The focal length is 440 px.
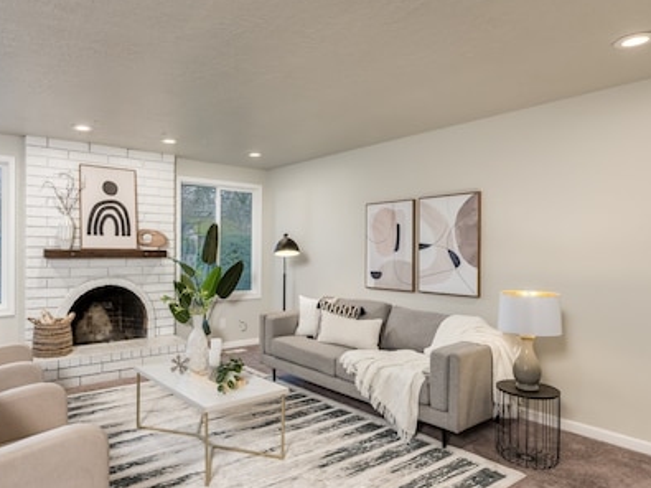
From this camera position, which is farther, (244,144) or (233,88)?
(244,144)

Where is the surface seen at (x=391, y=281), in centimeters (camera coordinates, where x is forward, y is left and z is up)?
(470, -65, -40)

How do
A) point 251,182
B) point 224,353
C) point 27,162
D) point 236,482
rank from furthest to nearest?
point 251,182
point 224,353
point 27,162
point 236,482

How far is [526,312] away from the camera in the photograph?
3030mm

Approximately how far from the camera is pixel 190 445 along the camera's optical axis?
2.80 meters

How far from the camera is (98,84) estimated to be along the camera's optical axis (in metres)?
2.96

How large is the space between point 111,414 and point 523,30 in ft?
12.3

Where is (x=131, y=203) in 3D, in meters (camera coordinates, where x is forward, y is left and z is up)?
(4.88, 2.26, 0.46)

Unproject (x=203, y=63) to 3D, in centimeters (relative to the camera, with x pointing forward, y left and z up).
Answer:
(271, 76, 110)

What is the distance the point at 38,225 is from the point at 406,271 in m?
3.80

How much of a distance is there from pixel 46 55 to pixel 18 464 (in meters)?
2.25

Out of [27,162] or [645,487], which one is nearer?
[645,487]

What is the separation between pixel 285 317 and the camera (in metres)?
4.57

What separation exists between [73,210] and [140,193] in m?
0.79

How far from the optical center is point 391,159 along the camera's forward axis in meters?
4.82

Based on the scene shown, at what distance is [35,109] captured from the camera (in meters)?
3.41

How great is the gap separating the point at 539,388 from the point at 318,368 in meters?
1.65

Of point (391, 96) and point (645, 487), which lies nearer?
point (645, 487)

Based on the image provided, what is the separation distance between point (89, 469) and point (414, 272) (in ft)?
11.5

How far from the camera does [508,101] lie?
367 centimetres

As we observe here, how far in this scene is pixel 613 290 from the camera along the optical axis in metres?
3.38

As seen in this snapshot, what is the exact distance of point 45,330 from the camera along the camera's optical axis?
394 centimetres

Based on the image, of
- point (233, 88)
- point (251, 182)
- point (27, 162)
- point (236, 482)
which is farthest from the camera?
point (251, 182)
